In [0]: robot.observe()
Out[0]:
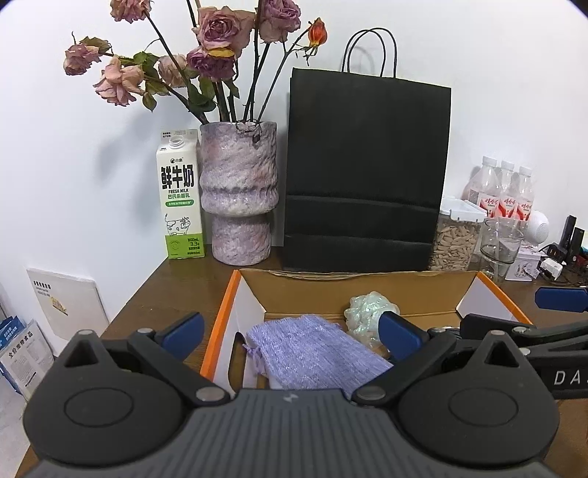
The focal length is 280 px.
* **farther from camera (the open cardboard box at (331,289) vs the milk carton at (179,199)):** The milk carton
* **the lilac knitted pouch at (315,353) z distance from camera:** 221 mm
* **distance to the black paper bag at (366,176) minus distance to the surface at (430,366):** 336 mm
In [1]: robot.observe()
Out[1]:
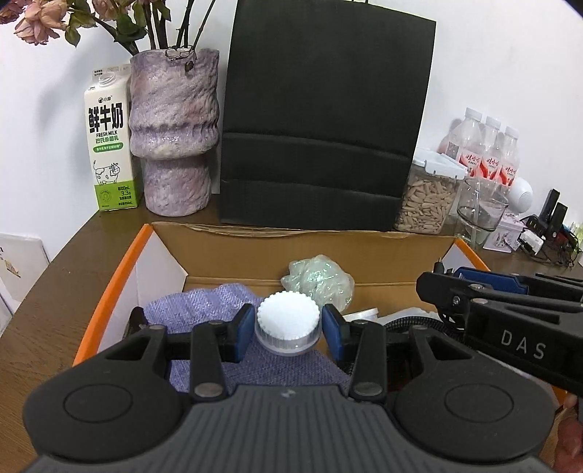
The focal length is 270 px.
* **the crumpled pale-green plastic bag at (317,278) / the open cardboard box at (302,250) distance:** 44 mm
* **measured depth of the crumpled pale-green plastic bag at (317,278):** 224 mm
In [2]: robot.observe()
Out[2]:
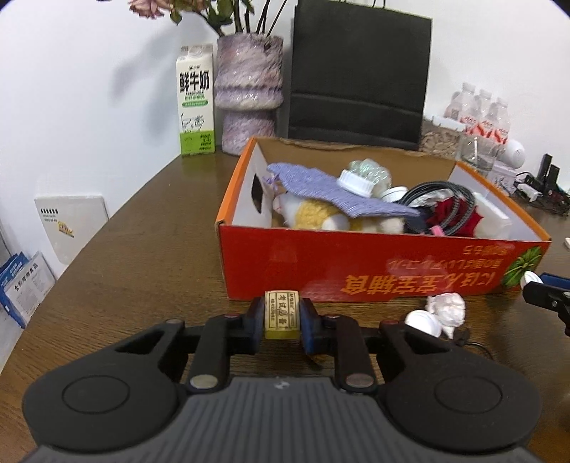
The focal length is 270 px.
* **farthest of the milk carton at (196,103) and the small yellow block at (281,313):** The milk carton
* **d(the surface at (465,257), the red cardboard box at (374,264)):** 81 mm
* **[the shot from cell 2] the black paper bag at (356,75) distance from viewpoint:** 403 mm
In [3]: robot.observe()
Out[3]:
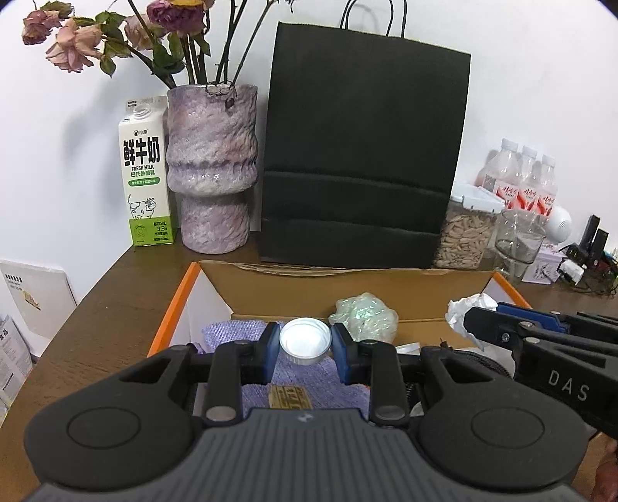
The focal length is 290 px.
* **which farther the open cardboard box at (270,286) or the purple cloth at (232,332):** The open cardboard box
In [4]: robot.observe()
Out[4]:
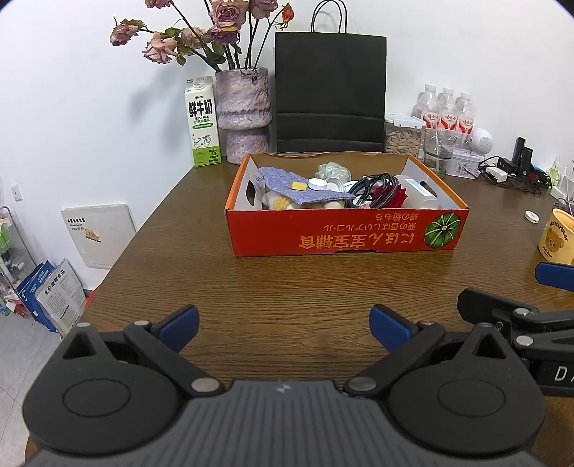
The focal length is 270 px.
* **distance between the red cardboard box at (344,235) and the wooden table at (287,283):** 94 mm
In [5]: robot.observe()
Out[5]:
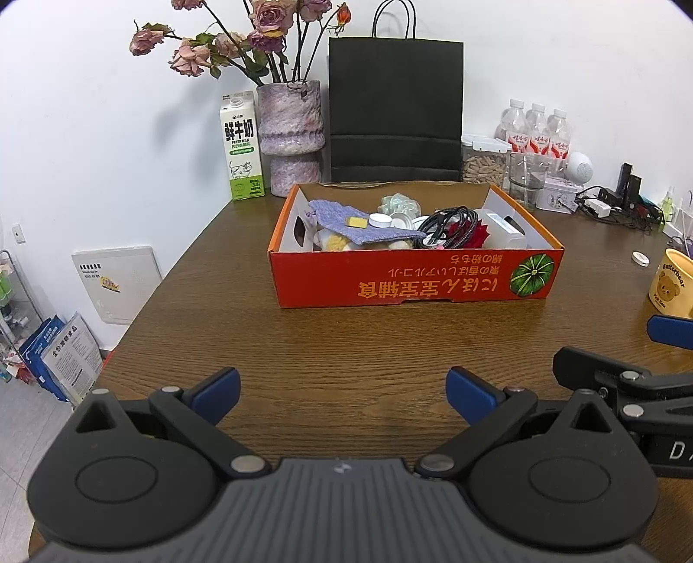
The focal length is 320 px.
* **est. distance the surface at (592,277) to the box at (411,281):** 314 mm
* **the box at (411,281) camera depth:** 332 mm
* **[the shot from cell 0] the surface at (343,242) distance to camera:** 446 mm
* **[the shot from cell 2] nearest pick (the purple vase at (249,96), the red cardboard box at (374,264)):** The red cardboard box
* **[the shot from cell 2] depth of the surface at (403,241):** 167 mm
